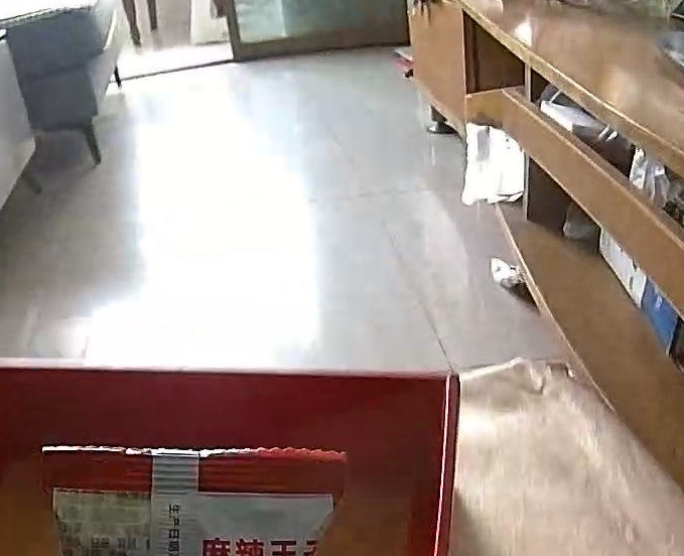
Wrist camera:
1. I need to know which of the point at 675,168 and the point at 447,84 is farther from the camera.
The point at 447,84
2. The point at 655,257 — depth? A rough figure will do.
581 mm
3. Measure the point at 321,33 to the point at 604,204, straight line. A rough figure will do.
2105 mm
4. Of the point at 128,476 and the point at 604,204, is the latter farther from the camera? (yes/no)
Yes
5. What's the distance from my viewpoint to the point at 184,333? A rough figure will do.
1019 mm
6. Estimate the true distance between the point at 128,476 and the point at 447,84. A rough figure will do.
1372 mm
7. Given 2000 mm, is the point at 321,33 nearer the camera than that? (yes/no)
No
